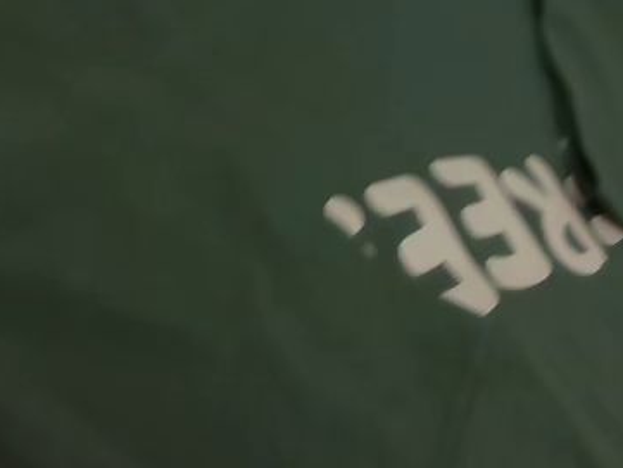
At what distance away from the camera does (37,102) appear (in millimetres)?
276

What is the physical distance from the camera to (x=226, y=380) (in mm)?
253

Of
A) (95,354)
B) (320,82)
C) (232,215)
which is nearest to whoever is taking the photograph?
(95,354)

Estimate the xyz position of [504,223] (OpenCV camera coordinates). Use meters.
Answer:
(0.068, -0.004, 0.368)

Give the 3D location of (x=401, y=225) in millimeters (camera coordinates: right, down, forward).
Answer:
(28, -3, 333)

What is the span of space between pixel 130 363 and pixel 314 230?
3.34 inches

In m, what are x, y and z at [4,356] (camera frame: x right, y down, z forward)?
(-0.064, 0.026, 0.222)

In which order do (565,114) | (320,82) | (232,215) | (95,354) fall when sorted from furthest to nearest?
1. (565,114)
2. (320,82)
3. (232,215)
4. (95,354)

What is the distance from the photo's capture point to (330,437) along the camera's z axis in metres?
0.261

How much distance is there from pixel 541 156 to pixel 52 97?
0.683 ft

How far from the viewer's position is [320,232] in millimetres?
308

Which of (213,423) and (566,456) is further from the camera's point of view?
(566,456)

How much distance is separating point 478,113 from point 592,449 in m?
0.144

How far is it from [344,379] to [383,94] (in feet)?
0.444

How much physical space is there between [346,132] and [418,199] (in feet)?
0.108

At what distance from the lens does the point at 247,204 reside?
29.9cm

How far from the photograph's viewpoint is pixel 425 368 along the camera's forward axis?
29.7 centimetres

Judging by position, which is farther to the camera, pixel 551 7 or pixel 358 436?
pixel 551 7

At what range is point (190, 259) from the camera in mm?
271

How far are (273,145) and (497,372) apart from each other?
3.77 inches

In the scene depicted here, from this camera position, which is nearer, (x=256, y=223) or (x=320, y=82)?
(x=256, y=223)

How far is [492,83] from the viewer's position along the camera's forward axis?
1.410 ft

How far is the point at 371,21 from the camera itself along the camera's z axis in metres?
0.407
